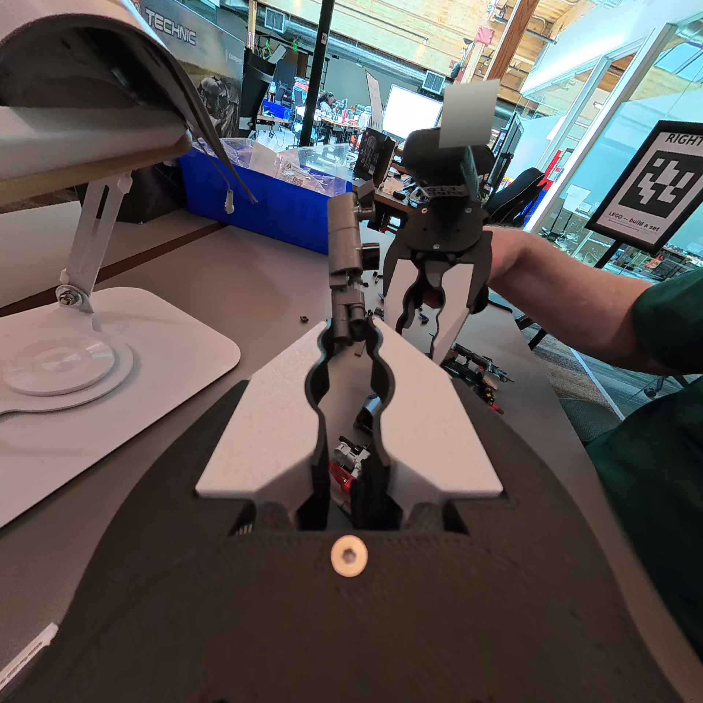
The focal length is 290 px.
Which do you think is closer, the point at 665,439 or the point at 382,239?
the point at 665,439

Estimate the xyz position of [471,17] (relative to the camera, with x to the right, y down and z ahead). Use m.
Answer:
(1.887, -5.264, 4.641)

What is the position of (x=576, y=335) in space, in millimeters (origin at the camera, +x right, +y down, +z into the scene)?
(284, -20, 373)

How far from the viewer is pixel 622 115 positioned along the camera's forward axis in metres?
3.26

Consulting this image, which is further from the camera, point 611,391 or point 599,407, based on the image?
point 611,391

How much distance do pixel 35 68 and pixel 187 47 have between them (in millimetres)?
483

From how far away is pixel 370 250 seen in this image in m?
0.14

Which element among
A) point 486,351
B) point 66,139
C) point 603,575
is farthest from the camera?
point 486,351

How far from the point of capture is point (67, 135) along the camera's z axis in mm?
120

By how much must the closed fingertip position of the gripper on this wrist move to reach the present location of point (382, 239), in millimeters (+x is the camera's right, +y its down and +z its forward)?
(80, -272, 604)

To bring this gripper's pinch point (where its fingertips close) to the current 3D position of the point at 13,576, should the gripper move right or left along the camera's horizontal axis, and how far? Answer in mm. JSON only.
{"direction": "left", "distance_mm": 162}

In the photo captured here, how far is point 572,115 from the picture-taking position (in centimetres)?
384.6

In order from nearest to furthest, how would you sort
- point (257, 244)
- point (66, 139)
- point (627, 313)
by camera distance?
point (66, 139), point (627, 313), point (257, 244)

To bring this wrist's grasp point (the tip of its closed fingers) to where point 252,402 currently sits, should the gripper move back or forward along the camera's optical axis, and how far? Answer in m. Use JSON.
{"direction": "back", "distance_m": 0.066}

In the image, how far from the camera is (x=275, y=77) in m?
4.76

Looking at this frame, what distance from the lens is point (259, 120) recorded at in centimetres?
288.6

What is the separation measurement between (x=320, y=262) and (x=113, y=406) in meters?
0.39

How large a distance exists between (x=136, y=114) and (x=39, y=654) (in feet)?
0.86

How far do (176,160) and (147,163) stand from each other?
373 mm

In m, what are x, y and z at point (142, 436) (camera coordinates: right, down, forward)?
(-0.148, 0.060, 0.209)

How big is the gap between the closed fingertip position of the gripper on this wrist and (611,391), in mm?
2793

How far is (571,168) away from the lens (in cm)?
345.0

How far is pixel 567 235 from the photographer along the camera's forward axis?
12.838ft

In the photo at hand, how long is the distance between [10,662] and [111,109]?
25.1 cm

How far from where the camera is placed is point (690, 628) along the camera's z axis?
0.21 m

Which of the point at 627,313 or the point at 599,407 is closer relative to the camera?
the point at 627,313

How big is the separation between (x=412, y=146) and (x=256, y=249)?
0.35 meters
